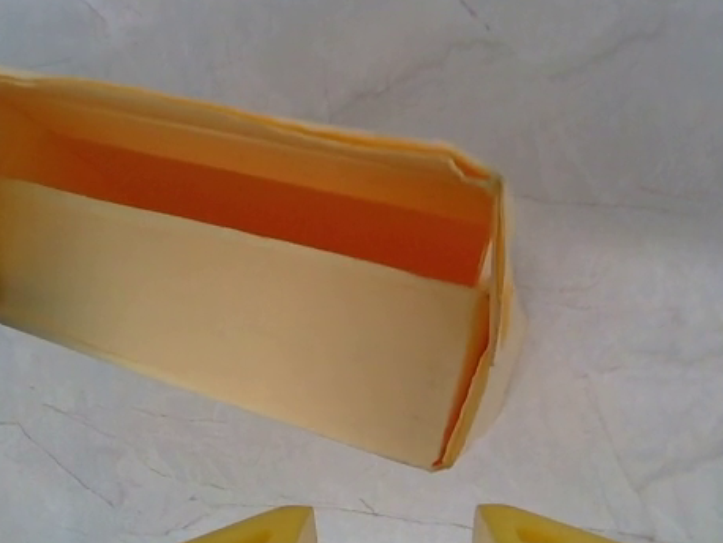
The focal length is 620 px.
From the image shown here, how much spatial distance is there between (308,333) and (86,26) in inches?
9.07

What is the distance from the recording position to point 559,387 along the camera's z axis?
0.700 feet

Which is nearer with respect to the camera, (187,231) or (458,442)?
(458,442)

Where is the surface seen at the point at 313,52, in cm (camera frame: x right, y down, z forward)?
(-1.9, -8.8, 25.4)

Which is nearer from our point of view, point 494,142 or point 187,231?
point 187,231

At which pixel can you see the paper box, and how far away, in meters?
[224,303], 0.136 meters

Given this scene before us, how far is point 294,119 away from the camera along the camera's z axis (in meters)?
0.25

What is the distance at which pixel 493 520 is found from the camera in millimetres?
80

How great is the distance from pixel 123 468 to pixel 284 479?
0.239 feet

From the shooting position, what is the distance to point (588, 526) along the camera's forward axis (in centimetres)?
20.5

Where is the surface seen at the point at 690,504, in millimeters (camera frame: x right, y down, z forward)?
(109, 77, 197)

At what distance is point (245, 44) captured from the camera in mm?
263

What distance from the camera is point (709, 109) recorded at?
0.21m

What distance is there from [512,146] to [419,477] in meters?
0.13

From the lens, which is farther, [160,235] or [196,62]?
[196,62]

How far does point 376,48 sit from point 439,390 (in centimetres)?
16.9

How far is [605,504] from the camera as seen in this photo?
8.05 inches

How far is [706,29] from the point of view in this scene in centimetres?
21.3
